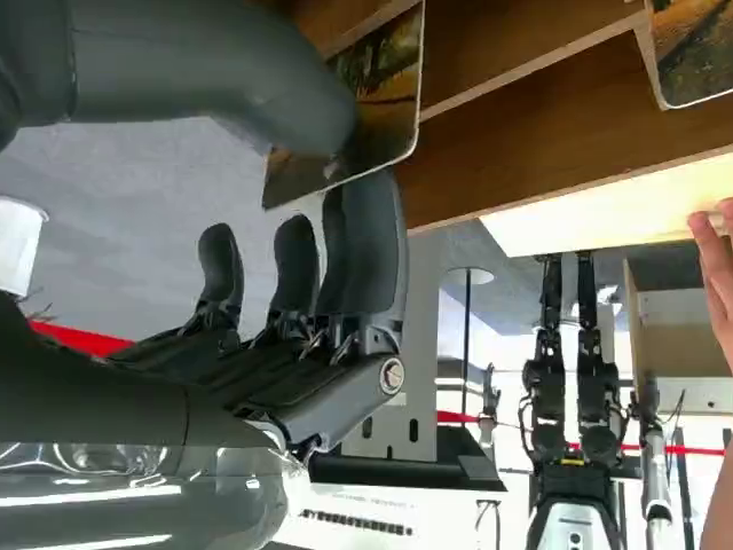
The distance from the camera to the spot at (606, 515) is 158.1 centimetres.
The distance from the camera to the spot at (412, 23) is 10.9 centimetres.
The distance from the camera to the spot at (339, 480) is 102.4 centimetres.
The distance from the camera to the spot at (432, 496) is 100.9 centimetres.
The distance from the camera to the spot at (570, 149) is 12.4 centimetres.
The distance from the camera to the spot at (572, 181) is 12.0 centimetres.
